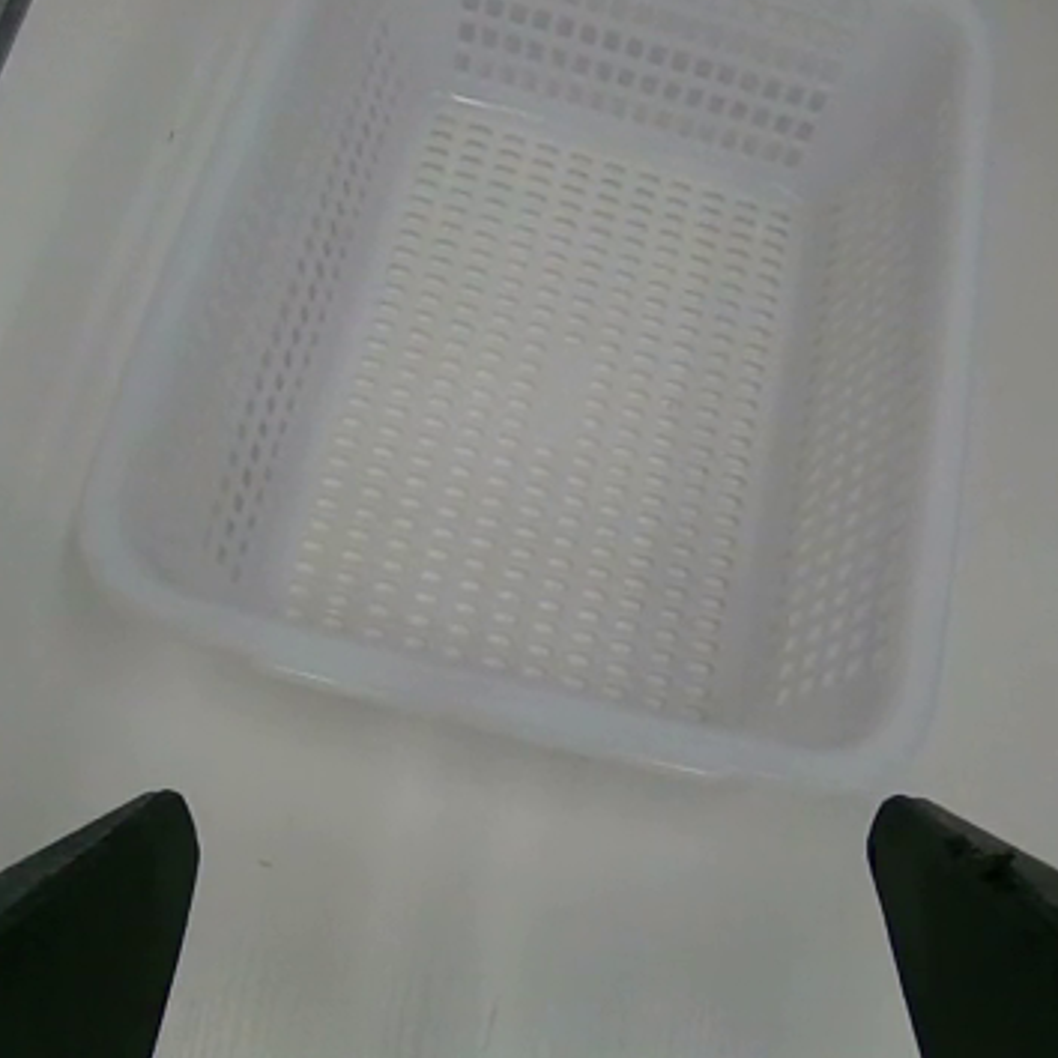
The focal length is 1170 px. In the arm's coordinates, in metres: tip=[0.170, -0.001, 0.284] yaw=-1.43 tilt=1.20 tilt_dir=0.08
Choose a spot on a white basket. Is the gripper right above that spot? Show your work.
White basket: at (542, 422)
Going straight down, the gripper lands at: (427, 985)
Offset right in the picture ≈ 0.038 m
Offset up in the picture ≈ 0.227 m
Picture right, in the arm's axes = (cos(yaw), sin(yaw)) = (cos(-1.43), sin(-1.43)) = (0.140, -0.990)
Picture up, in the arm's axes = (-sin(yaw), cos(yaw)) = (0.990, 0.140)
Move = offset right × picture right + offset up × picture up = 0.038 × (0.140, -0.990) + 0.227 × (0.990, 0.140) = (0.230, -0.006) m
Target = tip + move = (0.170, -0.001) + (0.230, -0.006) = (0.400, -0.007) m
Length of the move = √(0.230² + (-0.006)²) = 0.230 m
Lined up (within 0.02 m)? 0.230 ≥ 0.02, so no
